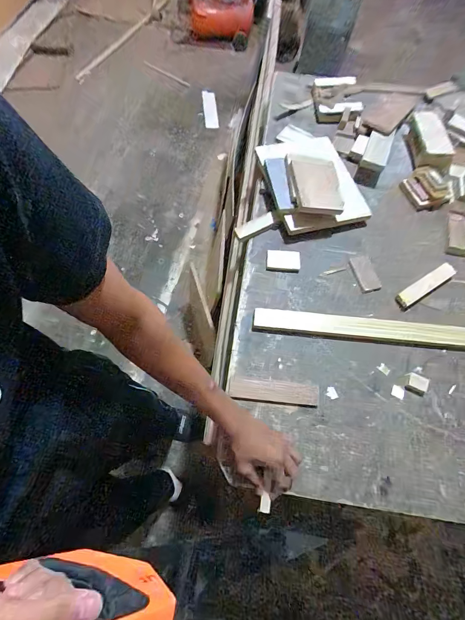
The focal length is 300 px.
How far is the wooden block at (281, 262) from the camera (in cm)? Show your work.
Edge pixels: (265, 261), (300, 261)
True size ≈ 8.1 cm
Apparent size = 300 − 265 = 35 px
Depth = focal length × true size ÷ apparent size = 300 × 8.1 ÷ 35 = 69.4 cm
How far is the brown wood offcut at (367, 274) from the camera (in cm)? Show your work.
Edge pixels: (356, 255), (373, 291)
True size ≈ 9.4 cm
Apparent size = √((373 − 356)² + (291 − 255)²) = 40 px
Depth = focal length × true size ÷ apparent size = 300 × 9.4 ÷ 40 = 70.5 cm
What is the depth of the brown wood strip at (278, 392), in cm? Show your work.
Edge pixels: (227, 386), (319, 396)
True size ≈ 18.1 cm
Apparent size = √((319 − 227)² + (396 − 386)²) = 93 px
Depth = focal length × true size ÷ apparent size = 300 × 18.1 ÷ 93 = 58.4 cm
